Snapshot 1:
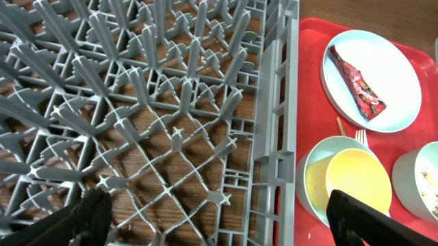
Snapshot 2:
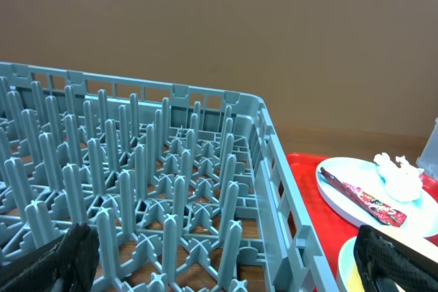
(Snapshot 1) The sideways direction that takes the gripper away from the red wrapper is left.
